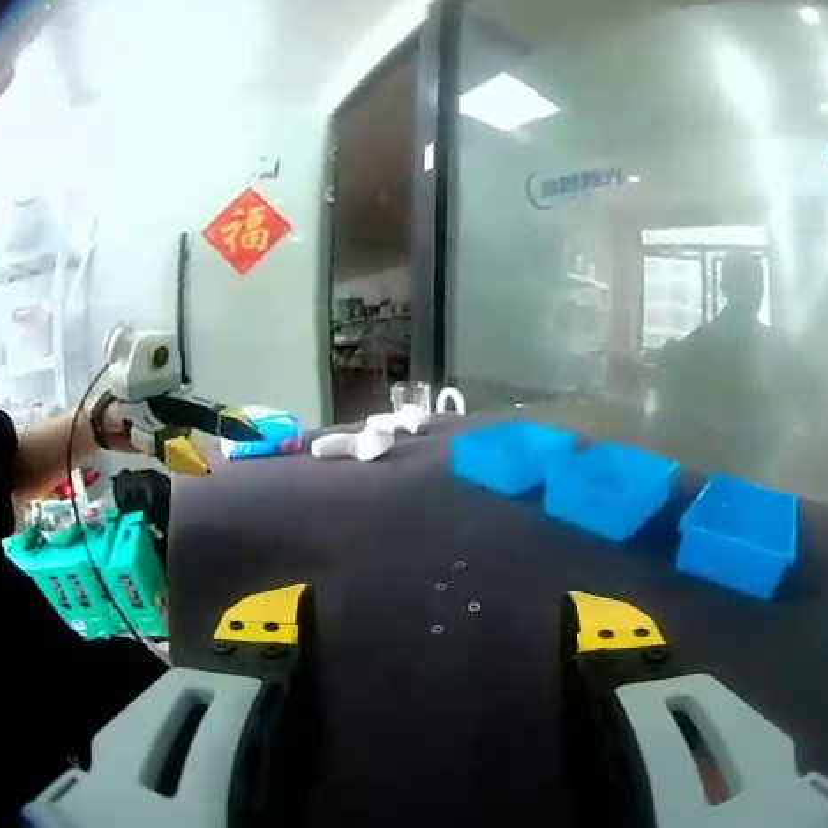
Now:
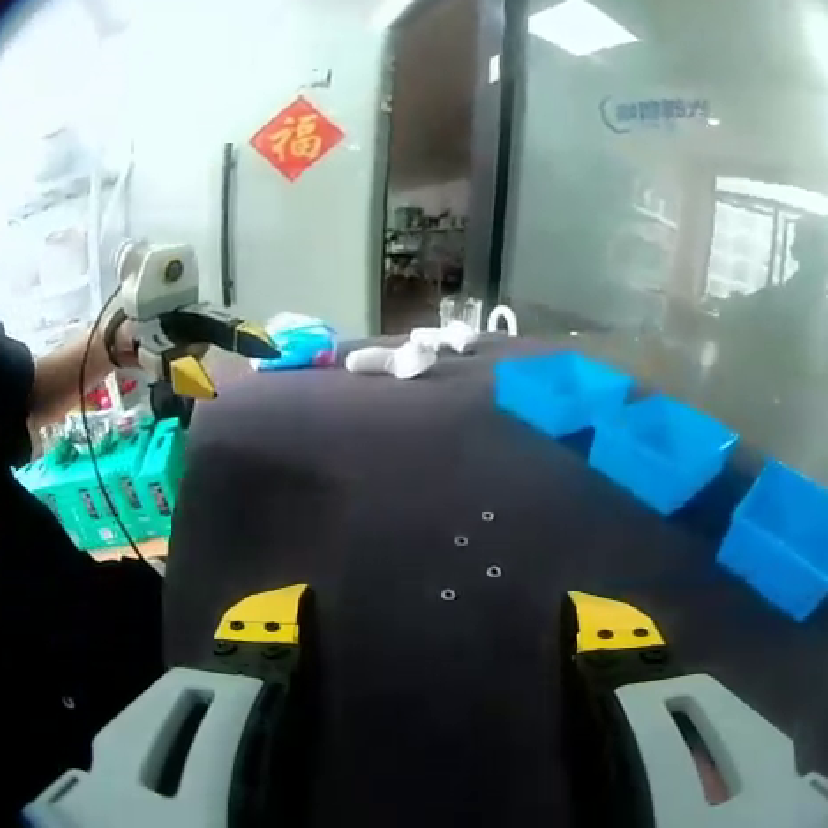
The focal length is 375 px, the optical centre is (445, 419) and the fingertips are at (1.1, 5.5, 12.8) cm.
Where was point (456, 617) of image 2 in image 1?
[447, 644]
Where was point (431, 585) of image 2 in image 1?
[419, 623]
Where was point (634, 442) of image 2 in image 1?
[585, 484]
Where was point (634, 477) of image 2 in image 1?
[587, 515]
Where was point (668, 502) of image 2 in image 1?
[621, 531]
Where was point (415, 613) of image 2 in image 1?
[408, 645]
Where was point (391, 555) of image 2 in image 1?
[379, 603]
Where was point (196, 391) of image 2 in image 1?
[190, 467]
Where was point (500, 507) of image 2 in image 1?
[470, 557]
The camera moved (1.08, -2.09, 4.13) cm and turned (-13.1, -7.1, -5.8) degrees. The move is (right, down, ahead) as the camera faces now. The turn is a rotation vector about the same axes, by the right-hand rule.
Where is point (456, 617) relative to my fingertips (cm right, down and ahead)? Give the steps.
Match in image 1: (447, 644)
Lens distortion: too large to triangulate
Estimated depth ≈ 20.8 cm
Right of the camera ≈ 0.6 cm
Down from the camera ≈ 12.2 cm
From the fingertips = (right, down, depth) − fingertips = (0.6, 12.2, 20.8) − (1.1, 5.5, 12.8) = (-0.5, 6.7, 8.0) cm
Between the fingers? no
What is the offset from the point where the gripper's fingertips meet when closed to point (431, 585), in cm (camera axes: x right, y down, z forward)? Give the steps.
Match in image 1: (419, 623)
Lens distortion: too large to triangulate
Estimated depth ≈ 22.9 cm
Right of the camera ≈ -1.0 cm
Down from the camera ≈ 10.9 cm
From the fingertips = (right, down, depth) − fingertips = (-1.0, 10.9, 22.9) − (1.1, 5.5, 12.8) = (-2.1, 5.4, 10.1) cm
Between the fingers? no
